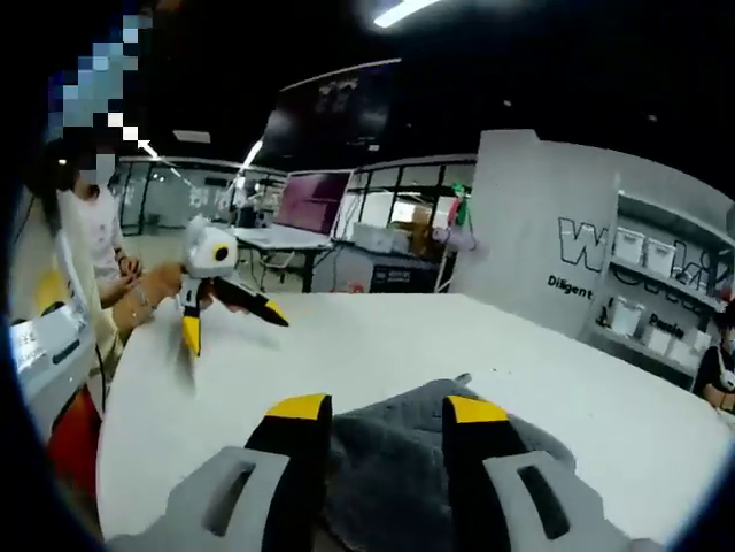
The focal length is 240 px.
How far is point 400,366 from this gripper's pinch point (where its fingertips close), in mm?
264

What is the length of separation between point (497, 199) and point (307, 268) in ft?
7.874

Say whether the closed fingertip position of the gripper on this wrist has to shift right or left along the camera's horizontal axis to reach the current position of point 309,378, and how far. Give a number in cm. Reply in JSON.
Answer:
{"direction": "left", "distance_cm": 10.7}

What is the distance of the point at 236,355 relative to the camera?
0.291m

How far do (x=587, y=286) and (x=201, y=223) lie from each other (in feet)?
9.079

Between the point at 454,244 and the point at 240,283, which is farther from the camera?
the point at 454,244

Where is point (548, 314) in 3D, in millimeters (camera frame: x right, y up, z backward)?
(1750, -284, -2122)

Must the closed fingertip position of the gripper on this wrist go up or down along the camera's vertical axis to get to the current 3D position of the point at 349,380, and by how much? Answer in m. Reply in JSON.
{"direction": "down", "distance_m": 0.071}

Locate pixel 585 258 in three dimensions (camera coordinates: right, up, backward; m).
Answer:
(2.048, 0.296, -1.809)

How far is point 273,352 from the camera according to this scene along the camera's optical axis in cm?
33.1

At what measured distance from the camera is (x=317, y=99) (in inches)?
25.44

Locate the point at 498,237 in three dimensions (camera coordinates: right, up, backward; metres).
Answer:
(1.304, 0.558, -2.458)

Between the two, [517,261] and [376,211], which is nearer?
[517,261]

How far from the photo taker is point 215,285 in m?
0.319

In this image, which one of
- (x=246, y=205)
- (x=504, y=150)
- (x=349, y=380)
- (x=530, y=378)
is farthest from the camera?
(x=246, y=205)

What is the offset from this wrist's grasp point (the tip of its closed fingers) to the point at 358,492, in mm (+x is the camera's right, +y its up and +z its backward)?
(-30, -108, -14)

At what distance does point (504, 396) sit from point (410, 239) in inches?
106.86

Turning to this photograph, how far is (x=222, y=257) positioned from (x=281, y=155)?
2.136 feet

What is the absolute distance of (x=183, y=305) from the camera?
0.230 m

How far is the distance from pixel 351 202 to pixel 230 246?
5.864 metres

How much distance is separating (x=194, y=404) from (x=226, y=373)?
0.238 feet

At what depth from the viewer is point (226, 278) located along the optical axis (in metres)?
0.323

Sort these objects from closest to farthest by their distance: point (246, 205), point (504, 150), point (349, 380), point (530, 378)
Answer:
point (349, 380) < point (530, 378) < point (504, 150) < point (246, 205)

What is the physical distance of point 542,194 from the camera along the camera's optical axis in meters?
2.090

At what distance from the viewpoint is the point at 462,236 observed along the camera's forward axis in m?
2.296

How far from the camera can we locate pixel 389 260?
235.4 cm

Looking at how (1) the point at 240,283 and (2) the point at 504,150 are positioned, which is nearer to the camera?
(1) the point at 240,283
